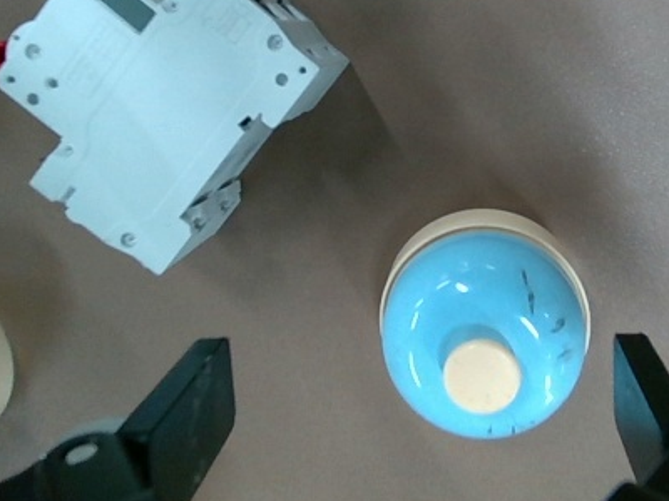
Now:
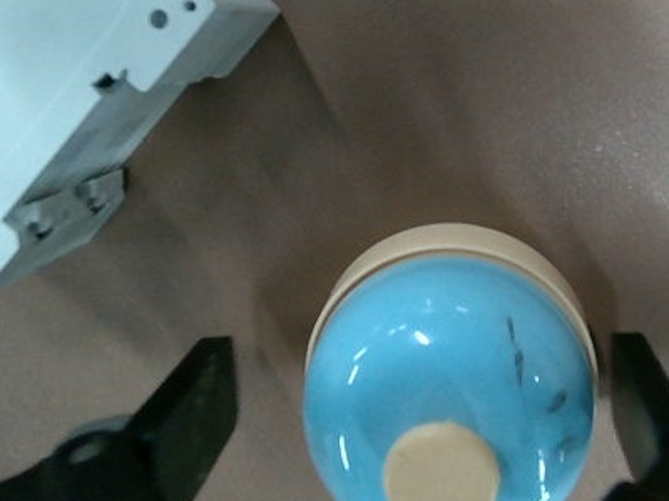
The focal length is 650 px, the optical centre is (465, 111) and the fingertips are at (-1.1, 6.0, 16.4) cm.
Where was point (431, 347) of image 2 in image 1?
[469, 293]
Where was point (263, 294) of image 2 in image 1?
[345, 264]
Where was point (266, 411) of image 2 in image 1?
[352, 345]
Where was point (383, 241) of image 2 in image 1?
[431, 223]
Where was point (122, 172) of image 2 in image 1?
[240, 182]
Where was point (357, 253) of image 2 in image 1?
[412, 231]
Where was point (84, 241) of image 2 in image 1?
[214, 232]
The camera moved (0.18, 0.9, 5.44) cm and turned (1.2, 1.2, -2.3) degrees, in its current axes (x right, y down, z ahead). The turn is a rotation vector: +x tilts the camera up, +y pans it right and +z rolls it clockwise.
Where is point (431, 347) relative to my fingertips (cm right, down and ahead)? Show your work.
Same point in image 1: (469, 293)
Lens distortion: small
With the camera's turn undone = (469, 293) rotated by (-1.2, -1.2, 2.3) degrees = (448, 308)
Disparity in y = 308 − 347 = -39 px
Pixels from centre = 308 − 111 = 197 px
Depth = (focal length × move down − pixels from centre × move ahead) ÷ disparity = (650 × 0.9 − 197 × 5.44) ÷ (-39) = (585 − 1071.68) ÷ (-39) = -486.68 ÷ (-39) = 12.5 cm
Right of the camera = (x − centre x) × depth ÷ focal length = (431 − 465) × 12.5 ÷ 650 = -0.7 cm
Down from the camera = (y − centre y) × depth ÷ focal length = (347 − 111) × 12.5 ÷ 650 = 4.5 cm
From the fingertips = (right, down, depth) − fingertips = (-0.7, 4.5, 12.5) − (-1.1, 6.0, 16.4) = (0.4, -1.5, -3.9) cm
Between the fingers? no
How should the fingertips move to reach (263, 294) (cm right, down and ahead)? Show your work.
Same point in image 1: (345, 264)
Lens distortion: small
With the camera's turn undone = (345, 264) rotated by (-1.2, -1.2, 2.3) degrees = (324, 274)
Disparity in x = 324 − 263 = 61 px
Pixels from centre = 324 − 465 = -141 px
Depth = (focal length × move right − pixels from centre × move ahead) ÷ disparity = (650 × 0.18 − (-141) × 5.44) ÷ 61 = (117 − (-767.04)) ÷ 61 = 884.04 ÷ 61 = 14.5 cm
Right of the camera = (x − centre x) × depth ÷ focal length = (263 − 465) × 14.5 ÷ 650 = -4.5 cm
Down from the camera = (y − centre y) × depth ÷ focal length = (294 − 111) × 14.5 ÷ 650 = 4.1 cm
From the fingertips = (right, down, depth) − fingertips = (-4.5, 4.1, 14.5) − (-1.1, 6.0, 16.4) = (-3.4, -1.9, -1.9) cm
Between the fingers? no
